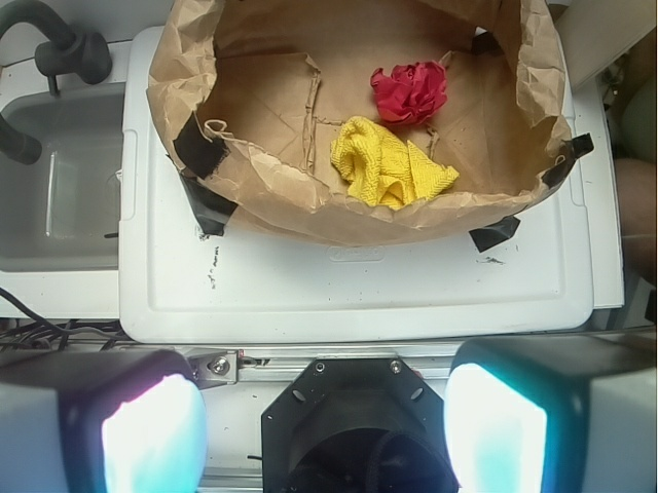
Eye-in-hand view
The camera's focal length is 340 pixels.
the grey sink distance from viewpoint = 32.6cm
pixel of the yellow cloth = (387, 164)
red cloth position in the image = (411, 93)
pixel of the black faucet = (62, 46)
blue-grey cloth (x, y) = no blue-grey cloth in view
